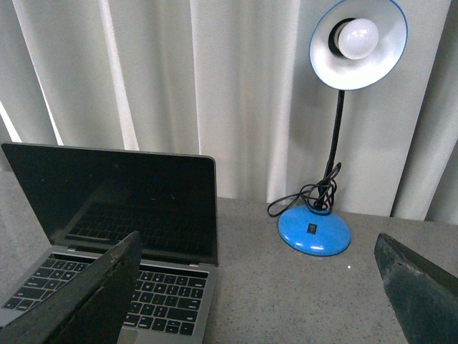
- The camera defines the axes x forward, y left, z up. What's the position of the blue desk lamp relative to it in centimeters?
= (36.4, -16.7, 17.3)
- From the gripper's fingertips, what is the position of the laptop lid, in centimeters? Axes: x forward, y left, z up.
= (30.0, 10.7, -0.5)
